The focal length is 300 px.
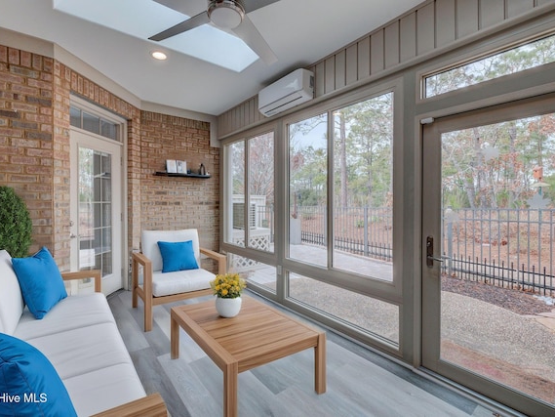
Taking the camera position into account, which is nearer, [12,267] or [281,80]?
[12,267]

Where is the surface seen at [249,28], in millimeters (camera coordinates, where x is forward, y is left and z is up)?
(1739, 166, 1043)

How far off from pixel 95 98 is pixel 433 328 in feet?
12.7

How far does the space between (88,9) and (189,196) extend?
278cm

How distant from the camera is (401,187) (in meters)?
2.32

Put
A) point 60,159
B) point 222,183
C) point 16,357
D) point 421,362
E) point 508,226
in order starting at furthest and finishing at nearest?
point 222,183 → point 60,159 → point 421,362 → point 508,226 → point 16,357

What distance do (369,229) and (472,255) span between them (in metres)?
0.79

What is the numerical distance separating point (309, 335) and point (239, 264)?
2796 mm

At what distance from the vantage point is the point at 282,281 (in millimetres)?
3561

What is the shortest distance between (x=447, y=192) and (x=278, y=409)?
1798 mm

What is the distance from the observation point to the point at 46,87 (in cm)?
261

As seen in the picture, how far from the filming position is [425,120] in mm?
2163

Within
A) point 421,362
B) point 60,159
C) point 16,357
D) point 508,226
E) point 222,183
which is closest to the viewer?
point 16,357

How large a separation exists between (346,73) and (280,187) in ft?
4.63

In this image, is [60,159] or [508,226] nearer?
[508,226]

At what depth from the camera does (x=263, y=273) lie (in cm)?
416

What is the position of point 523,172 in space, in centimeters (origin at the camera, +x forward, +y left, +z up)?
(182, -146, 21)

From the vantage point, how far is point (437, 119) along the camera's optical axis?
2139 mm

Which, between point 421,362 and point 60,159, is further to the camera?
point 60,159

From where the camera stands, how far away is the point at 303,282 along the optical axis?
3.41 metres

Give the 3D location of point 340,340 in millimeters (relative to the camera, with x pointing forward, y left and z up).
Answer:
(2694, -564, -1179)

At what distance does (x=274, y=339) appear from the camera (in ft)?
6.09

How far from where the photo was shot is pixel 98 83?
3225 millimetres
